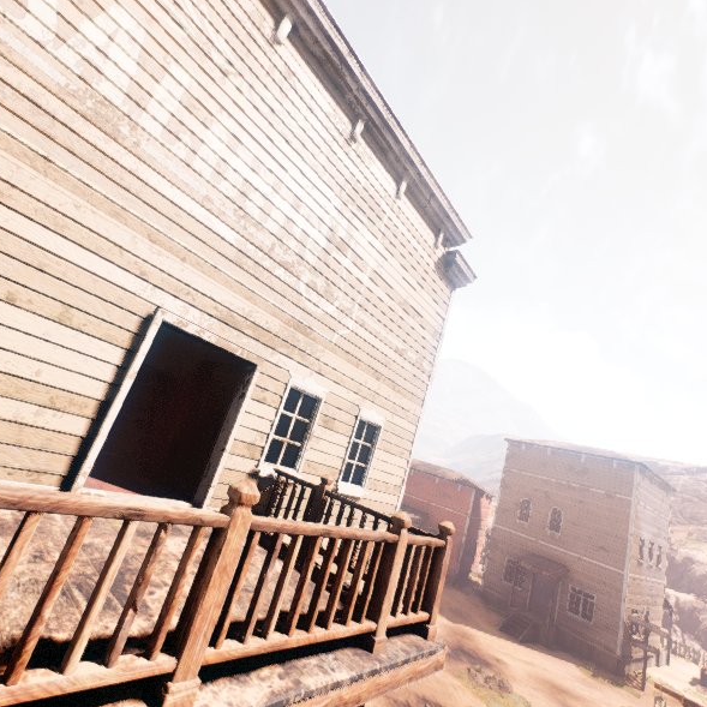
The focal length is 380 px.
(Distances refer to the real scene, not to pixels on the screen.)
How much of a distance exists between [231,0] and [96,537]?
697cm

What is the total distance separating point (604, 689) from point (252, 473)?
2271 cm

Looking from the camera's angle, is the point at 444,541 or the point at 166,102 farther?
the point at 166,102

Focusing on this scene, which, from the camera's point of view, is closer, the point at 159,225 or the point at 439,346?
the point at 159,225

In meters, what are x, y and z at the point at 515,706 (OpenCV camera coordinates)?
(5.65, 12.33, 13.90)

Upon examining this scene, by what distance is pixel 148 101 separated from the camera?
4.54m

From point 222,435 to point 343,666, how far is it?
138 inches

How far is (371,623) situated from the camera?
3.32 metres

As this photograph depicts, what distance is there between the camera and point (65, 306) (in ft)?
13.4

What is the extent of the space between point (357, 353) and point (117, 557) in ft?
20.2

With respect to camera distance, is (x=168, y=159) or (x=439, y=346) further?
(x=439, y=346)

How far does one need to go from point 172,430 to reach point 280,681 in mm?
5180

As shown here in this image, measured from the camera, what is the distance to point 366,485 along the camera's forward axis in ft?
26.9

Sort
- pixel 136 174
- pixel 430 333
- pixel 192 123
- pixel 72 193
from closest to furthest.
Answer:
pixel 72 193, pixel 136 174, pixel 192 123, pixel 430 333

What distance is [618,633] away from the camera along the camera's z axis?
21.1m

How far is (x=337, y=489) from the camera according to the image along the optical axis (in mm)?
7513

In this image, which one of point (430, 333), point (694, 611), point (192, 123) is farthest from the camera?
point (694, 611)

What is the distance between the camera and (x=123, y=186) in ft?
14.4

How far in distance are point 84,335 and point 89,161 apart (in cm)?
192

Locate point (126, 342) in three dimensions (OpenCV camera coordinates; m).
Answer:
(-2.72, -0.13, 4.55)

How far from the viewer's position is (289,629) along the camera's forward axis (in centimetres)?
264

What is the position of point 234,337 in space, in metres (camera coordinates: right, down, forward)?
(-1.76, -0.24, 5.64)

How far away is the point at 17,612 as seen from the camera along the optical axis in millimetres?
2307
